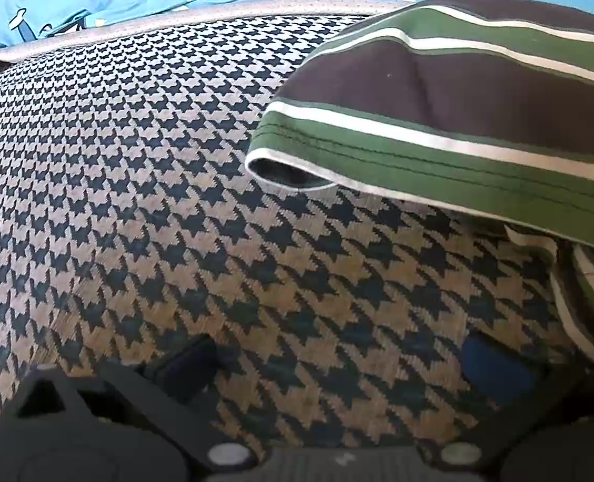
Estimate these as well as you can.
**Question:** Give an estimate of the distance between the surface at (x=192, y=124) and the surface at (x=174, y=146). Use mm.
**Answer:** 25 millimeters

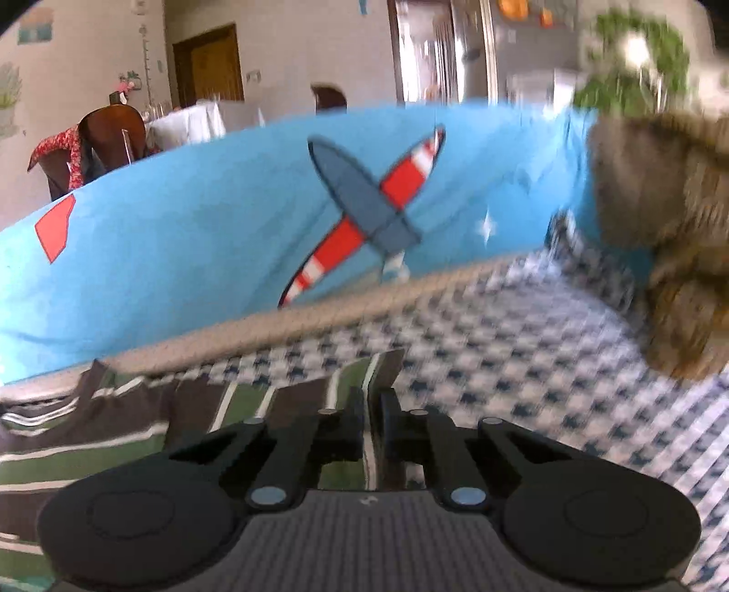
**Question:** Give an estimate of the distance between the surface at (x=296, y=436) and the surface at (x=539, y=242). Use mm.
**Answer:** 341 millimeters

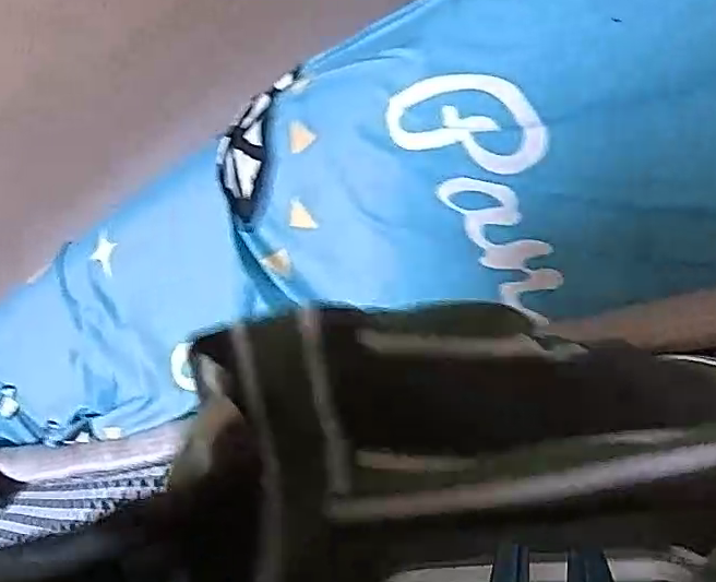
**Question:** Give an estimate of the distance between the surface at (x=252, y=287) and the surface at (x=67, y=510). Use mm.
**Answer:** 329 millimeters

